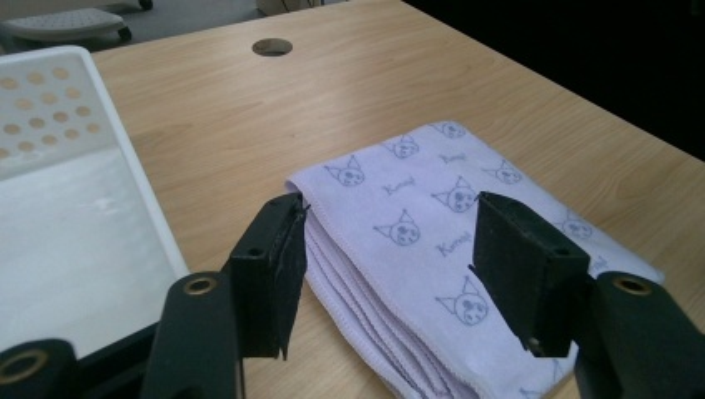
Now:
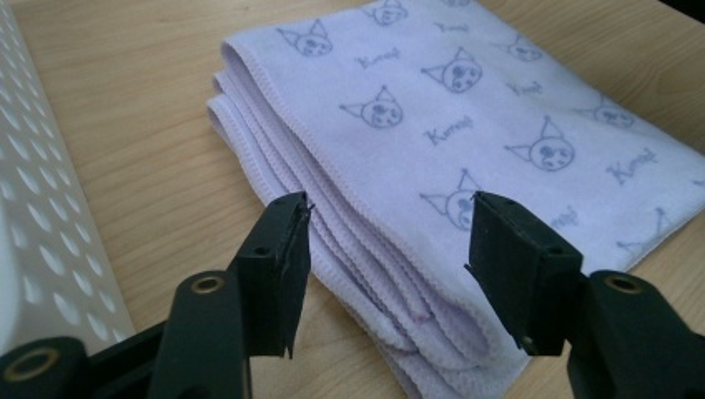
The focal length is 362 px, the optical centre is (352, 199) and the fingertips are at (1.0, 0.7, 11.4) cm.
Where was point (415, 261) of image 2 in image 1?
[435, 350]
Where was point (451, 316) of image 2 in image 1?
[461, 391]
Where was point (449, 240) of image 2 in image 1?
[458, 332]
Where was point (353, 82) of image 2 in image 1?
[382, 207]
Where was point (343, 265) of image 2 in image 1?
[383, 352]
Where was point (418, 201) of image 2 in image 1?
[434, 303]
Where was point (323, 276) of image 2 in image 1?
[369, 361]
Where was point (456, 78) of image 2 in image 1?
[457, 202]
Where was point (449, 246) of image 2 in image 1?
[458, 337]
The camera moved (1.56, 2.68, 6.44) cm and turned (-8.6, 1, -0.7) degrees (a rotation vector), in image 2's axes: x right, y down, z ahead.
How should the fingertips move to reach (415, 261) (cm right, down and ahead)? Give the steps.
Match in image 1: (435, 350)
Lens distortion: small
Without the rotation = (435, 350) rotated by (8.6, -1, 0.7) degrees = (423, 290)
Shift in y = 290 − 261 = 29 px
Pixels from centre = 290 − 199 = 91 px
Depth = (focal length × move down − pixels from centre × move ahead) / shift = (362 × 2.68 − 91 × 6.44) / 29 = (970.16 − 586.04) / 29 = 384.12 / 29 = 13.2 cm
Right of the camera = (x − centre x) × depth / focal length = (415 − 352) × 13.2 / 362 = 2.3 cm
Down from the camera = (y − centre y) × depth / focal length = (261 − 199) × 13.2 / 362 = 2.3 cm
Offset = (right, down, depth) − fingertips = (2.3, 2.3, 13.2) − (1.0, 0.7, 11.4) = (1.3, 1.6, 1.8) cm
Between the fingers? no
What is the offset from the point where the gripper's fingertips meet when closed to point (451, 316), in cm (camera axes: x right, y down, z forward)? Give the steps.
Match in image 1: (461, 391)
Lens distortion: small, but there's too little parallax to triangulate reliably
Depth by eye ≈ 11.9 cm
Right of the camera = (x − centre x) × depth / focal length = (451 − 352) × 11.9 / 362 = 3.3 cm
Down from the camera = (y − centre y) × depth / focal length = (316 − 199) × 11.9 / 362 = 3.8 cm
Offset = (right, down, depth) − fingertips = (3.3, 3.8, 11.9) − (1.0, 0.7, 11.4) = (2.3, 3.1, 0.5) cm
Between the fingers? no
